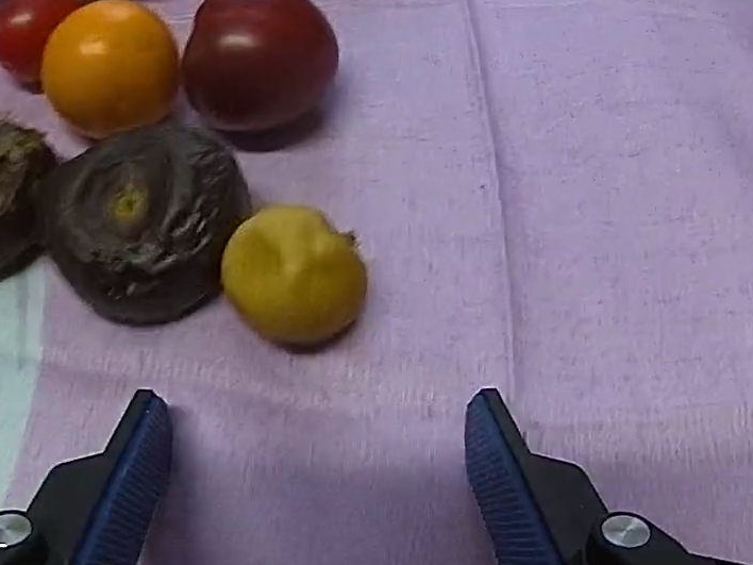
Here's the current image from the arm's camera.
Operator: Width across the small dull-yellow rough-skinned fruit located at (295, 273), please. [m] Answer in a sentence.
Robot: The small dull-yellow rough-skinned fruit located at (295, 273) is roughly 0.028 metres across.
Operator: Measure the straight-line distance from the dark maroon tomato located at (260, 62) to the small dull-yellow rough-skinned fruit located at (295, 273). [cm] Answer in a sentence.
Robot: The segment joining the dark maroon tomato located at (260, 62) and the small dull-yellow rough-skinned fruit located at (295, 273) has a length of 5.6 centimetres.
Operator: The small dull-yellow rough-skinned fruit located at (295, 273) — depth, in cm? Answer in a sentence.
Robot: In this image, the depth of the small dull-yellow rough-skinned fruit located at (295, 273) is roughly 12.1 centimetres.
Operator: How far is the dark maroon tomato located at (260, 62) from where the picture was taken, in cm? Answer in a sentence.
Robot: The dark maroon tomato located at (260, 62) lies at roughly 14.9 centimetres from the camera.
